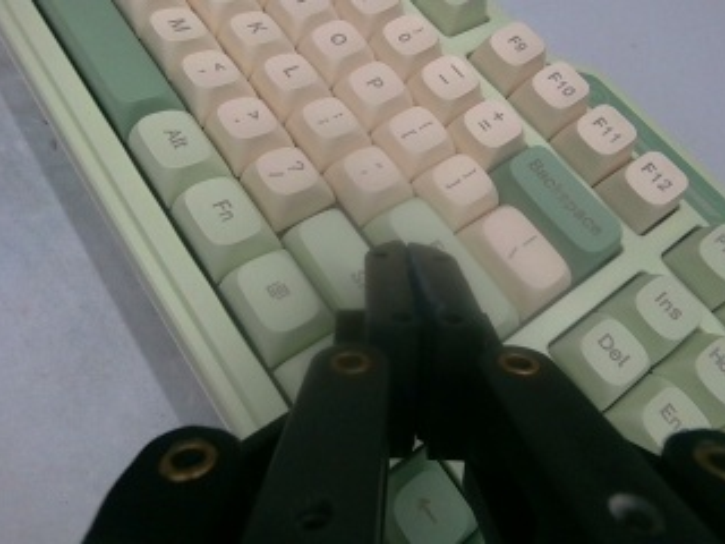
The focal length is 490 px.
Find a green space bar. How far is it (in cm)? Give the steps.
Position in the image: (114, 64)
Edges: (79, 73), (135, 38)
Apparent size = √((135 − 79)² + (73 − 38)²) = 66 px
True size ≈ 1.7 cm
Depth = focal length × true size / apparent size = 490 × 1.7 / 66 = 12.6 cm
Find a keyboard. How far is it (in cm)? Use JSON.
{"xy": [291, 132], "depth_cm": 13.0}
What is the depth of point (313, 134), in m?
0.126
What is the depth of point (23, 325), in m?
0.118
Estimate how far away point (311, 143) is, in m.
0.127
